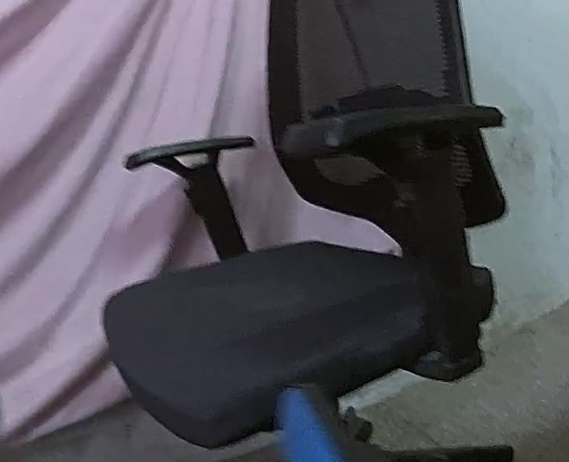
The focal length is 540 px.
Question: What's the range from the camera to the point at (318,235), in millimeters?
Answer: It's about 1076 mm away.

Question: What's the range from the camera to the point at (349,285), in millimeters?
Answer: It's about 652 mm away.

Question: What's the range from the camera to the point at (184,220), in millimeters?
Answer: It's about 961 mm away.

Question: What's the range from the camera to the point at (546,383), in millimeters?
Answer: It's about 1177 mm away.

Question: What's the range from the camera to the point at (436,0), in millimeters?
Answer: It's about 588 mm away.

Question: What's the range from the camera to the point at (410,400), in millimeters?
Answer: It's about 1240 mm away.

